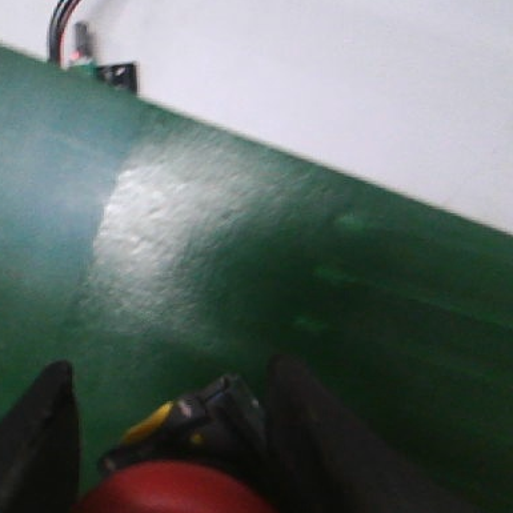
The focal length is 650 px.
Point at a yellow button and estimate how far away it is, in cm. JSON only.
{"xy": [151, 424], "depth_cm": 13.2}
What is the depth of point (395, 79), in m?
0.25
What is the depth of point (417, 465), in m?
0.18
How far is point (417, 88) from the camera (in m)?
0.25
